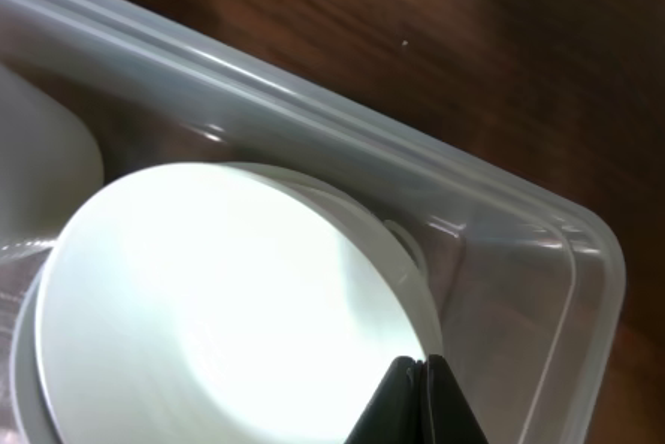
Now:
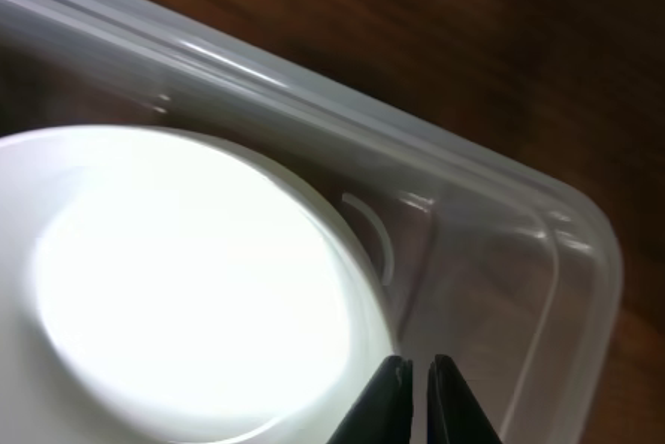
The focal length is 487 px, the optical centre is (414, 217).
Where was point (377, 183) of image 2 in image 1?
[414, 210]
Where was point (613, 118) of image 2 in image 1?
[613, 158]
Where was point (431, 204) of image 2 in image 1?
[460, 229]
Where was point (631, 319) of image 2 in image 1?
[632, 333]
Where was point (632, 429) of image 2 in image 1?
[636, 434]
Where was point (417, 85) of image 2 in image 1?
[449, 129]
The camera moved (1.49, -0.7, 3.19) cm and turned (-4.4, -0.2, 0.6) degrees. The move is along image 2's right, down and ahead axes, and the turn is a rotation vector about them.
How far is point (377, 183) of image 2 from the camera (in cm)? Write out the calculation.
In image 1: (414, 210)
Lens distortion: small
With the camera's turn undone = (414, 210) rotated by (4.4, 0.2, -0.6) degrees = (415, 172)
Disparity in x = 415 - 377 = 38 px
Pixels from centre = 415 - 414 = 1 px
Depth = (focal length * move right - pixels from centre * move ahead) / disparity = (487 * 1.49 - 1 * 3.19) / 38 = (725.63 - 3.19) / 38 = 722.44 / 38 = 19.0 cm
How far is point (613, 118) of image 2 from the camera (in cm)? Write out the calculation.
In image 1: (613, 158)
Lens distortion: small
With the camera's turn undone = (613, 158) rotated by (4.4, 0.2, -0.6) degrees = (617, 117)
Disparity in x = 617 - 613 = 4 px, too small to triangulate
Depth ~ 20.1 cm
